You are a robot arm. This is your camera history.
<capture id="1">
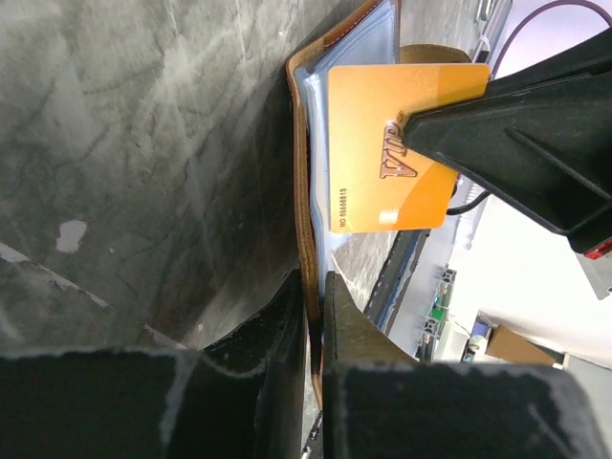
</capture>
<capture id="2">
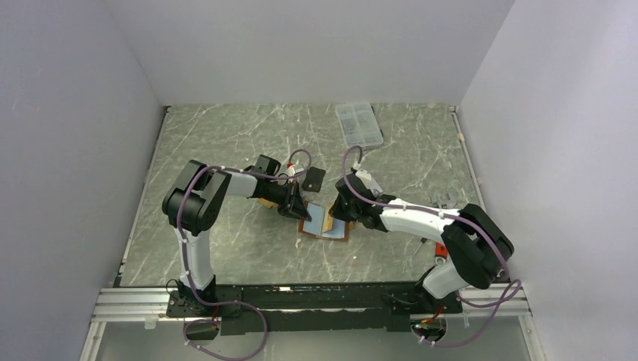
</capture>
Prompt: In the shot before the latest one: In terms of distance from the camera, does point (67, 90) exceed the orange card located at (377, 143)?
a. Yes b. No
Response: b. No

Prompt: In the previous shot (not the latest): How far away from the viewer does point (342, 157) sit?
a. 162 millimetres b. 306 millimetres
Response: a. 162 millimetres

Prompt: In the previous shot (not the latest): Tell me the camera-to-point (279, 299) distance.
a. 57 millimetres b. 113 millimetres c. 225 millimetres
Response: b. 113 millimetres

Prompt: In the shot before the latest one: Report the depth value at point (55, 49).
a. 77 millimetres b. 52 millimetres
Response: a. 77 millimetres

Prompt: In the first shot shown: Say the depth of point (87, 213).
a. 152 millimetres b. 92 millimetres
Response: b. 92 millimetres

